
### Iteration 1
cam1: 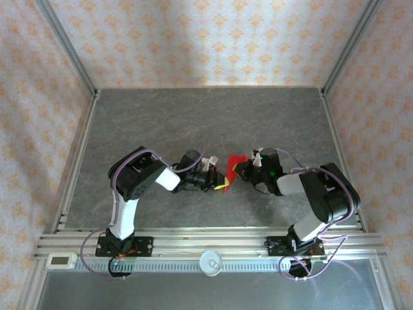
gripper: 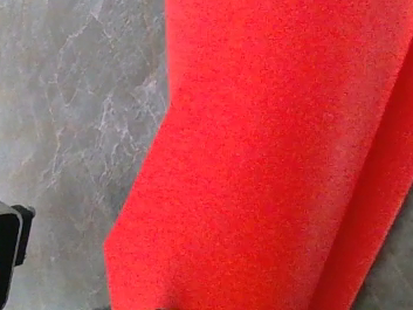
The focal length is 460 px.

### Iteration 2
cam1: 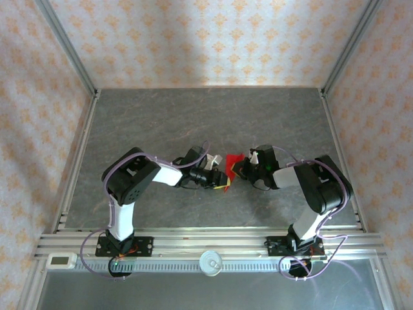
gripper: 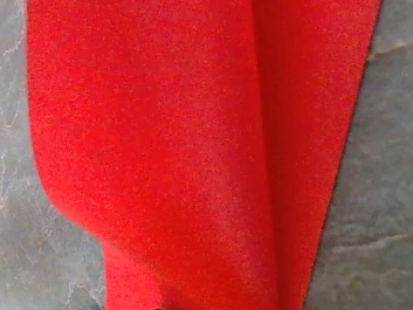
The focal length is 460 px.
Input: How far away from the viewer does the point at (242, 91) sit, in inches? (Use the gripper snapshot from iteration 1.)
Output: 3.3
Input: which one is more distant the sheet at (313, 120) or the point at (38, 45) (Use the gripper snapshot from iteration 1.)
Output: point at (38, 45)
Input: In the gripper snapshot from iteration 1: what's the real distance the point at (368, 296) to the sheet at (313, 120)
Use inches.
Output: 1.3
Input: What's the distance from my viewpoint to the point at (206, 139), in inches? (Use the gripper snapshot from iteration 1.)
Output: 3.5
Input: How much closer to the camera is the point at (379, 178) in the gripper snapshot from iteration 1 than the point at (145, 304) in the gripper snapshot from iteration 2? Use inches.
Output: 0.9
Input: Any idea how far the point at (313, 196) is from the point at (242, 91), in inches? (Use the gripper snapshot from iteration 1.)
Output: 0.9
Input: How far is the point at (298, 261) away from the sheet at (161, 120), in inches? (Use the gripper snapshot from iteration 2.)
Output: 1.1
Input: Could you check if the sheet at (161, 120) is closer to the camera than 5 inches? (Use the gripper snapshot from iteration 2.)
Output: yes
